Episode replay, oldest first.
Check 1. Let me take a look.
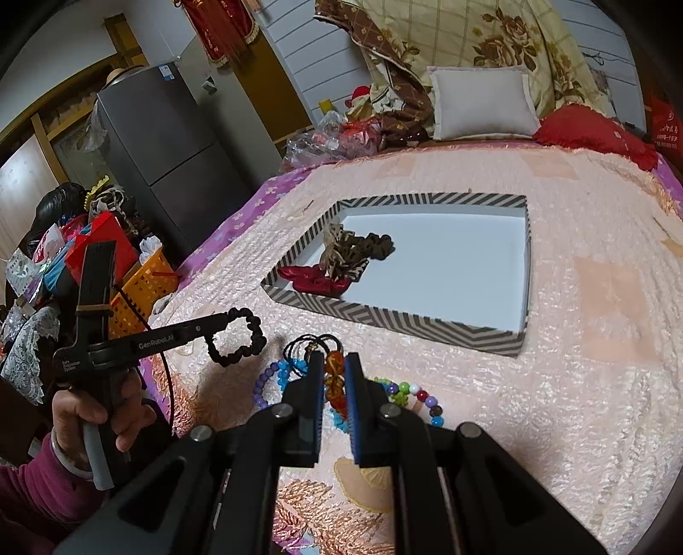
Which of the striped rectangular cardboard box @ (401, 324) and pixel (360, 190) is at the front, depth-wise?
striped rectangular cardboard box @ (401, 324)

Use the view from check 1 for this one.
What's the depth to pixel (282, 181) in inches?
35.7

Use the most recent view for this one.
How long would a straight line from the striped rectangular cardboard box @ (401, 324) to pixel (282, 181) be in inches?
33.0

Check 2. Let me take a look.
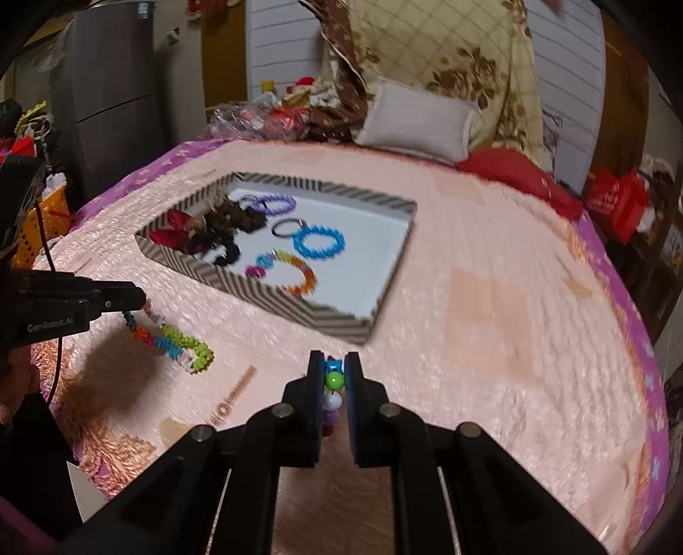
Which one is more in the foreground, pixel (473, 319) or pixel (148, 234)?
pixel (473, 319)

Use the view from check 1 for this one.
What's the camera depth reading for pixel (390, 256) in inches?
13.6

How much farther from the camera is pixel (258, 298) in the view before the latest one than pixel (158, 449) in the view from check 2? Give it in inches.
10.8

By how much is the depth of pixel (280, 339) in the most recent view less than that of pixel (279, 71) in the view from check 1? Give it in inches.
31.9

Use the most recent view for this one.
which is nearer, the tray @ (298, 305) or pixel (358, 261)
tray @ (298, 305)

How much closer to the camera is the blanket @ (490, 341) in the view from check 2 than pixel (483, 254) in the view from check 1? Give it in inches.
2.3

